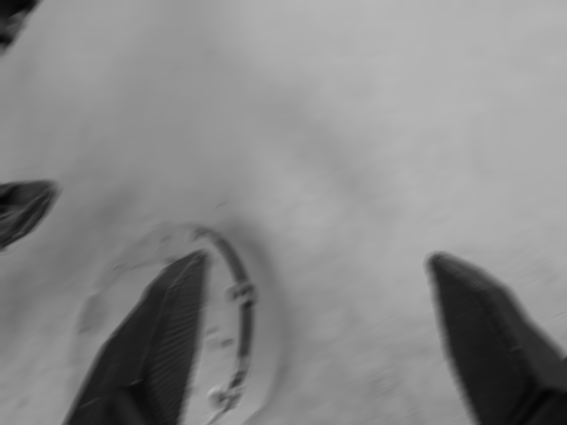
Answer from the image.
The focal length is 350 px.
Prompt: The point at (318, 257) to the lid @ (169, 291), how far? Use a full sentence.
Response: The actual distance between the point at (318, 257) and the lid @ (169, 291) is close to 9.2 cm.

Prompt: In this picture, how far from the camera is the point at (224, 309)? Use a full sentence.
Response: The depth of the point at (224, 309) is 13.5 cm.

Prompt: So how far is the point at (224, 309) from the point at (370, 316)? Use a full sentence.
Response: distance from the point at (224, 309) to the point at (370, 316) is roughly 5.7 cm

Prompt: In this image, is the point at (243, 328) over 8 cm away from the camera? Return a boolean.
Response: True

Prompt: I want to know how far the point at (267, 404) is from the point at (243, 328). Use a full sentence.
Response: The 3D distance between the point at (267, 404) and the point at (243, 328) comes to 3.6 cm.

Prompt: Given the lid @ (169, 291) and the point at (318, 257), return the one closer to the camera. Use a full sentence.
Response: Measured from the camera, the closer of the lid @ (169, 291) and the point at (318, 257) is the lid @ (169, 291).

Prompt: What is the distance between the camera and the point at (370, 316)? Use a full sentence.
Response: The camera is separated from the point at (370, 316) by 13.8 cm.

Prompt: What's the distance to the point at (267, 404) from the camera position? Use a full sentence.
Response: The camera sees the point at (267, 404) at a depth of 14.0 cm.

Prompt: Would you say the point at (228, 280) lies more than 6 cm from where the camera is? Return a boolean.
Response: True

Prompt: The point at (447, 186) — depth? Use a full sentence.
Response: The point at (447, 186) appears at a camera distance of 14.5 cm.

